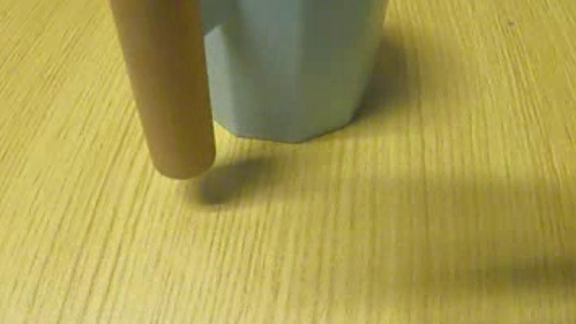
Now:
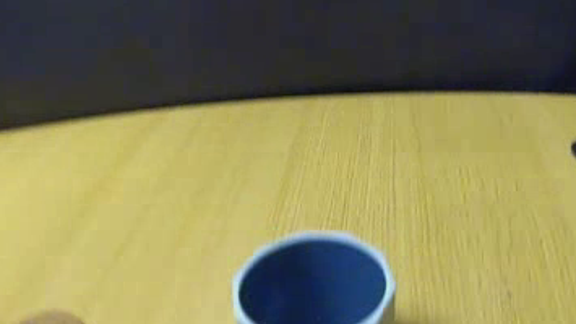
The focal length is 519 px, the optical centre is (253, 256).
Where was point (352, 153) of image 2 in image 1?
out of view
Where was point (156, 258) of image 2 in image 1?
out of view
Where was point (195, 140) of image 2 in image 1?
out of view
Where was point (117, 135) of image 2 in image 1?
out of view
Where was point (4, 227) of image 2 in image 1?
out of view
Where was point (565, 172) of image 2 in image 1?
out of view
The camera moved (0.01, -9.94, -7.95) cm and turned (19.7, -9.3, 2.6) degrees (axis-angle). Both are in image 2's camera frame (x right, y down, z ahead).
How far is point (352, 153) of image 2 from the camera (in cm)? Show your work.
Same point in image 1: out of view, so can't triangulate
Estimated depth ~ 50.4 cm
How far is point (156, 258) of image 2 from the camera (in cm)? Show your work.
Same point in image 1: out of view, so can't triangulate
Estimated depth ~ 42.8 cm
